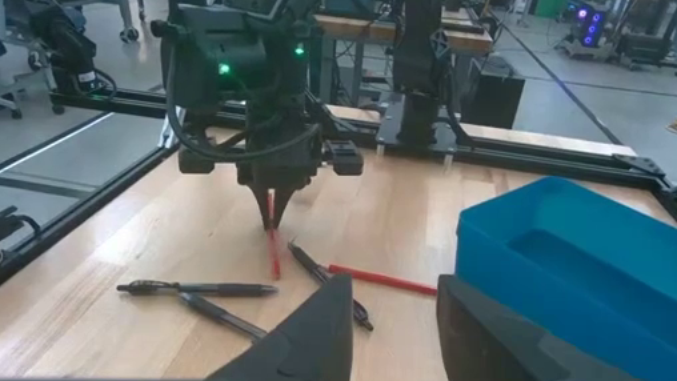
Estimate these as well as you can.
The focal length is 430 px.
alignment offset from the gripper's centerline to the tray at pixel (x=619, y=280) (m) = 0.28 to the right; 0.15 down
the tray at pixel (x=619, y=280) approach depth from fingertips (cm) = 32
